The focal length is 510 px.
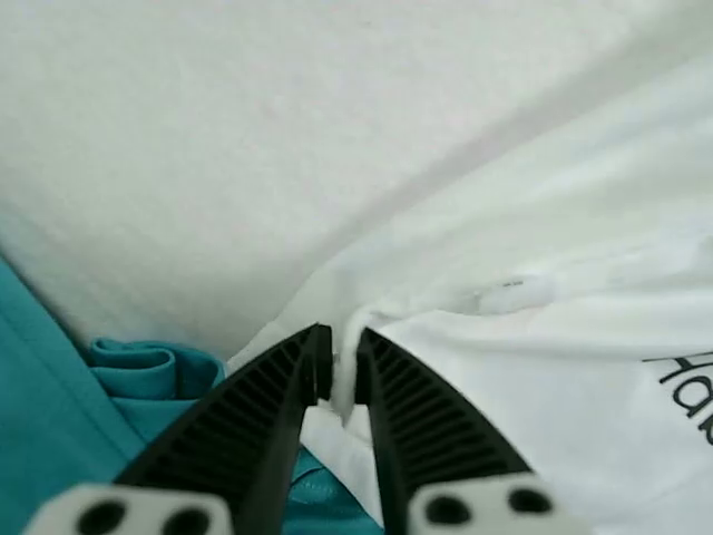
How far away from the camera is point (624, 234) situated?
0.138 meters

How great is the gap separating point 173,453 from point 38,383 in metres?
0.066

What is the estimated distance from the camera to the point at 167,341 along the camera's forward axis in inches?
5.89

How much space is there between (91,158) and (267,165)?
4.2 centimetres

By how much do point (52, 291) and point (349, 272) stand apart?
0.267ft

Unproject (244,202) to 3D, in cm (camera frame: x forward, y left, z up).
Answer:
(12.9, 2.5, 1.5)

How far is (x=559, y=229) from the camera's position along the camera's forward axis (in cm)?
13.8

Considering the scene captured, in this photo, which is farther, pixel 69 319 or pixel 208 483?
pixel 69 319

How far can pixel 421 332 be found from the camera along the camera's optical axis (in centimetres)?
14.5

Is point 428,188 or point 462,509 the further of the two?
point 428,188

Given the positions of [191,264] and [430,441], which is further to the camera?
[191,264]

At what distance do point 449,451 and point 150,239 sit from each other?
90 millimetres

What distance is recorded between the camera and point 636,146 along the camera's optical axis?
0.423 ft

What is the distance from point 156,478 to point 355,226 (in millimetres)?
77

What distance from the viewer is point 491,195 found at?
13.3 cm

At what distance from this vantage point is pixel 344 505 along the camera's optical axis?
0.173 m

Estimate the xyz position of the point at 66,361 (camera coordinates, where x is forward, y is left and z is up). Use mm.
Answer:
(131, 71, -26)

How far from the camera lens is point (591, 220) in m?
0.137

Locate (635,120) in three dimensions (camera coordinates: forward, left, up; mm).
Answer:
(125, -72, 35)

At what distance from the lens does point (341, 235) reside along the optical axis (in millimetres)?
136
